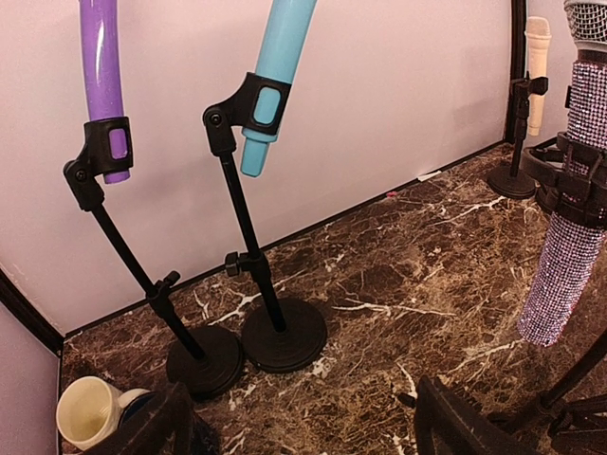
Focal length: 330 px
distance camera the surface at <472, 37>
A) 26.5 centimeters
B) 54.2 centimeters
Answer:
B)
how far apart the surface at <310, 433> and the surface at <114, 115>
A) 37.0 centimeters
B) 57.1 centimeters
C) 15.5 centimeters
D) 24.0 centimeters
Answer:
A)
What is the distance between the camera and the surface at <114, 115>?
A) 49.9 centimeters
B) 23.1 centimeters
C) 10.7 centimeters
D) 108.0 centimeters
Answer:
B)
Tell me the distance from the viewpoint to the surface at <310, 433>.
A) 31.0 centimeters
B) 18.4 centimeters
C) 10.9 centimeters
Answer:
A)
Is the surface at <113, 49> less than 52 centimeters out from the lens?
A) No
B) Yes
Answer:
B)
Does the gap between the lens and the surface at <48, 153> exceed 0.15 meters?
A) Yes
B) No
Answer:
A)
